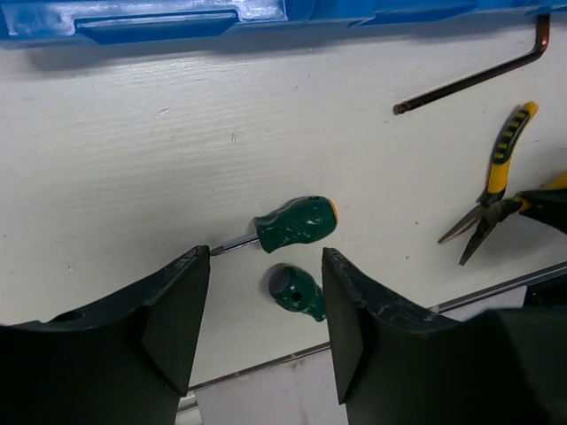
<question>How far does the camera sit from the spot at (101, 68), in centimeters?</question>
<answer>20.7cm</answer>
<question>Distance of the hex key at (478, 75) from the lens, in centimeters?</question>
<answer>29.0cm</answer>
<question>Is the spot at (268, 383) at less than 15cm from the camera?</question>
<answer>nope</answer>
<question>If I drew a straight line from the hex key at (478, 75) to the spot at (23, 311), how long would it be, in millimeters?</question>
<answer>394mm</answer>
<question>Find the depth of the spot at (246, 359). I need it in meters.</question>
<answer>0.308m</answer>
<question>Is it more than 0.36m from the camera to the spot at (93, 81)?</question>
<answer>nope</answer>
